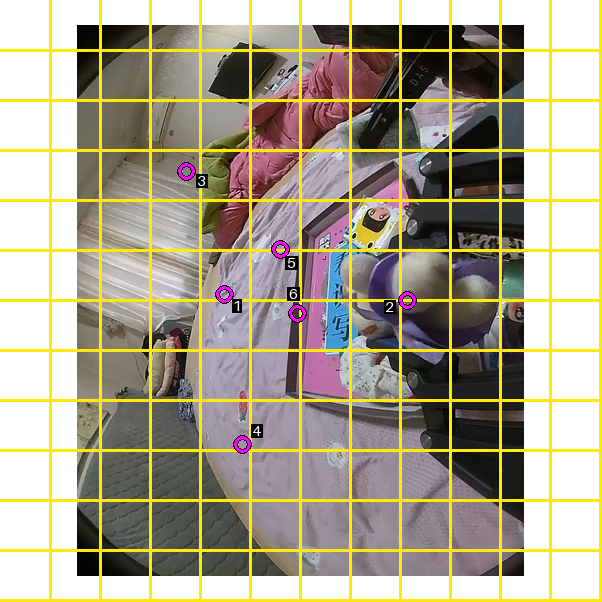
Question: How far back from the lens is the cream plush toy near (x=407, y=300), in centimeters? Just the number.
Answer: 7.1

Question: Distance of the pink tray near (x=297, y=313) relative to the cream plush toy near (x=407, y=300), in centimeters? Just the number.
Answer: 28.5

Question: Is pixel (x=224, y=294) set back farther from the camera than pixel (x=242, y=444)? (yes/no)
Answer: Yes

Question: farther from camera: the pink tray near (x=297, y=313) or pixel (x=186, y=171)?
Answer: pixel (x=186, y=171)

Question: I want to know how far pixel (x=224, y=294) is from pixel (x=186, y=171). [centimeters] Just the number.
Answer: 311.5

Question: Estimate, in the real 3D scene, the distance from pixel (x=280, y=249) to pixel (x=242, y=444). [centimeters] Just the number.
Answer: 47.4

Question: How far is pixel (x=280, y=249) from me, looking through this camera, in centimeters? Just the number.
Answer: 49.6

